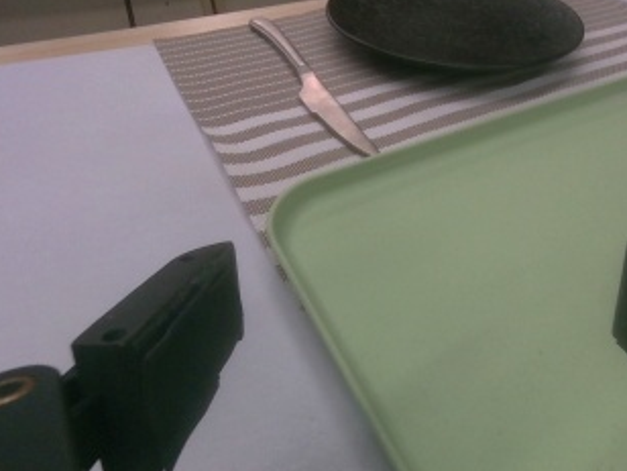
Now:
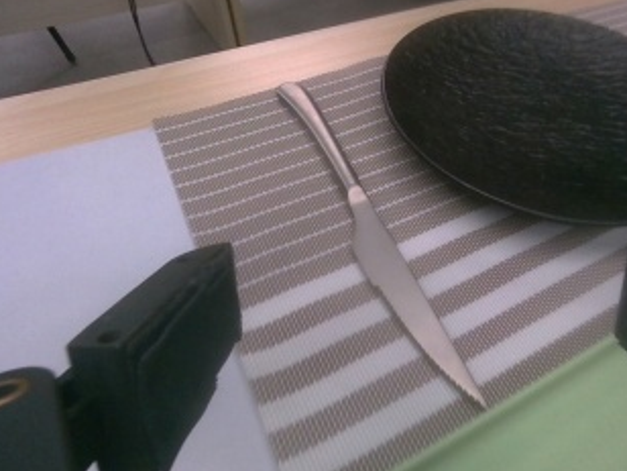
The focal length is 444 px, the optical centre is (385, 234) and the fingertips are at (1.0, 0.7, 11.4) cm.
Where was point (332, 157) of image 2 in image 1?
[289, 55]
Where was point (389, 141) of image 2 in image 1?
[333, 49]
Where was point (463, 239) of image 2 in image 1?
[383, 94]
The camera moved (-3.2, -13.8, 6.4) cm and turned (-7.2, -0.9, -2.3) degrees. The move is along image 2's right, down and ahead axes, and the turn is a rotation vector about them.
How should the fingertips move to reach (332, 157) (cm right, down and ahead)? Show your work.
In image 1: (289, 55)
Lens distortion: small
Corrected for the turn = (289, 55) rotated by (7.2, 0.9, 2.3) degrees = (299, -17)
Parallax in y = -17 − 157 = -174 px
Pixels from centre = -17 − 234 = -251 px
Depth = (focal length × move down − pixels from centre × move ahead) / parallax = (444 × (-13.8) − (-251) × 6.4) / (-174) = (-6127.2 − (-1606.4)) / (-174) = -4520.8 / (-174) = 26.0 cm
Right of the camera = (x − centre x) × depth / focal length = (332 − 385) × 26.0 / 444 = -3.1 cm
Down from the camera = (y − centre y) × depth / focal length = (157 − 234) × 26.0 / 444 = -4.5 cm
From the fingertips = (right, down, depth) − fingertips = (-3.1, -4.5, 26.0) − (1.0, 0.7, 11.4) = (-4.1, -5.2, 14.6) cm
Would closing now pinch that exact spot? no
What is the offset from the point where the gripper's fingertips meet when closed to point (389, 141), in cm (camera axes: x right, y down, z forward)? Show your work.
In image 1: (333, 49)
Lens distortion: small
Corrected for the turn = (333, 49) rotated by (7.2, 0.9, 2.3) degrees = (346, -22)
Parallax in y = -22 − 141 = -163 px
Pixels from centre = -22 − 234 = -256 px
Depth = (focal length × move down − pixels from centre × move ahead) / parallax = (444 × (-13.8) − (-256) × 6.4) / (-163) = (-6127.2 − (-1638.4)) / (-163) = -4488.8 / (-163) = 27.5 cm
Right of the camera = (x − centre x) × depth / focal length = (389 − 385) × 27.5 / 444 = 0.2 cm
Down from the camera = (y − centre y) × depth / focal length = (141 − 234) × 27.5 / 444 = -5.8 cm
From the fingertips = (right, down, depth) − fingertips = (0.2, -5.8, 27.5) − (1.0, 0.7, 11.4) = (-0.8, -6.5, 16.1) cm
Would closing now pinch that exact spot? no
